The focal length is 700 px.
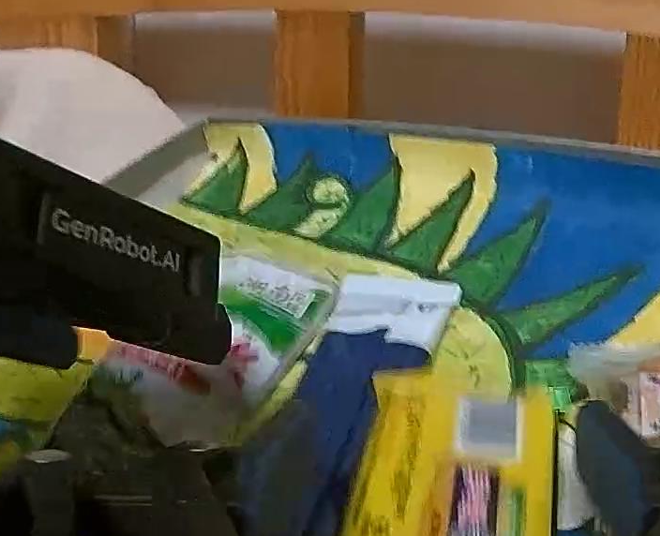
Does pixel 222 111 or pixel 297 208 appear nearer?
pixel 297 208

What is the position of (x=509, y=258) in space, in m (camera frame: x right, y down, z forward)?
(0.070, -0.004, 0.268)

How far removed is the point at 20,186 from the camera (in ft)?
0.411

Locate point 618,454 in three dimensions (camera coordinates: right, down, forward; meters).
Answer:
(0.043, 0.029, 0.099)

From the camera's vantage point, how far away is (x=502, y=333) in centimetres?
23.7

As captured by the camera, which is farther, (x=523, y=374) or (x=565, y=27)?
(x=565, y=27)

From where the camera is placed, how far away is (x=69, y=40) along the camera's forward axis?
1.466 ft

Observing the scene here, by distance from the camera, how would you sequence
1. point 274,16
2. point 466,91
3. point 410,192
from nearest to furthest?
1. point 410,192
2. point 466,91
3. point 274,16

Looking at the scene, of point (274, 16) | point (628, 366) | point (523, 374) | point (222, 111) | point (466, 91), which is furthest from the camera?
point (222, 111)

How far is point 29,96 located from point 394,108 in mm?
223

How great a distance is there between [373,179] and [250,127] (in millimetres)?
84

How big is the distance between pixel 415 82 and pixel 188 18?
0.152 meters

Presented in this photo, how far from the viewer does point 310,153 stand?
13.59 inches

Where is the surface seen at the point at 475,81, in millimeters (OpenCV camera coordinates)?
(74, -97, 348)

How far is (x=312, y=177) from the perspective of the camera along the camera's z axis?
341 mm

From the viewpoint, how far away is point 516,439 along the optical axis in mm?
185

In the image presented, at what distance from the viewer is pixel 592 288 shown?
24.4cm

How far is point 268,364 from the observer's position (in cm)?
23.9

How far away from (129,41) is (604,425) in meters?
0.410

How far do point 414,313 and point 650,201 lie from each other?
104mm

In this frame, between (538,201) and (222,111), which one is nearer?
(538,201)

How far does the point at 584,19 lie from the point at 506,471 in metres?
0.223

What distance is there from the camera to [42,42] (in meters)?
0.459
